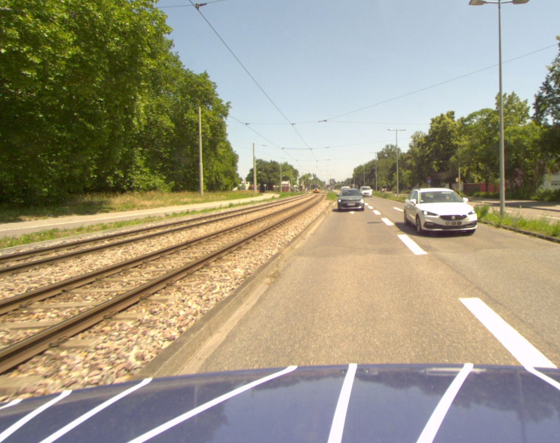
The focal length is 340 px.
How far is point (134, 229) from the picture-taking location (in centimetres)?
1479

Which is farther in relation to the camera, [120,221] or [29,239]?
[120,221]

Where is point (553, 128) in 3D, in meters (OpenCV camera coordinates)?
(21.33, -7.17, 22.37)

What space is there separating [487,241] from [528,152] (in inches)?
1391

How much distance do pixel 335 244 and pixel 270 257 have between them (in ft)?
8.67

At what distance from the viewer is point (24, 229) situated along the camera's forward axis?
1452cm

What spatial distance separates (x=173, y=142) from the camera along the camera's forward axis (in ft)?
164

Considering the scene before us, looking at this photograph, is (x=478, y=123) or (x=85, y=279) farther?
(x=478, y=123)

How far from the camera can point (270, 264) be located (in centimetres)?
748

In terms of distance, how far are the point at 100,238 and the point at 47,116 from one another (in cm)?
931

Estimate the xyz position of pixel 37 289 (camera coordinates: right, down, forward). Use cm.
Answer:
(-378, 106, 670)

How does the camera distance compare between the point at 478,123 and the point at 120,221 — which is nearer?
the point at 120,221

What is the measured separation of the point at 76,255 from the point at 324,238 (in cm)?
673

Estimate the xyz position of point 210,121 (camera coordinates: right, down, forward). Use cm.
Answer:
(-756, -1169, 4182)

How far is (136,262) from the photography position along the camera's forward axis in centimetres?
863

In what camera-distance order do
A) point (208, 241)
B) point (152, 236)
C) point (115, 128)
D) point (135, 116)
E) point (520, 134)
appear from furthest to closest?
point (520, 134), point (115, 128), point (135, 116), point (152, 236), point (208, 241)

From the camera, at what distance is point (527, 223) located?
9.43m

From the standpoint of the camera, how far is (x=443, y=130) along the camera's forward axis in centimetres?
6189

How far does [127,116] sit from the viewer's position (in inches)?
1066

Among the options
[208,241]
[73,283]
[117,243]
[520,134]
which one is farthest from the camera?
[520,134]

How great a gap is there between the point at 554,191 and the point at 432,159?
39686 millimetres

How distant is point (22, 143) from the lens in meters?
19.9

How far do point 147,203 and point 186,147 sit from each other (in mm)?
21430
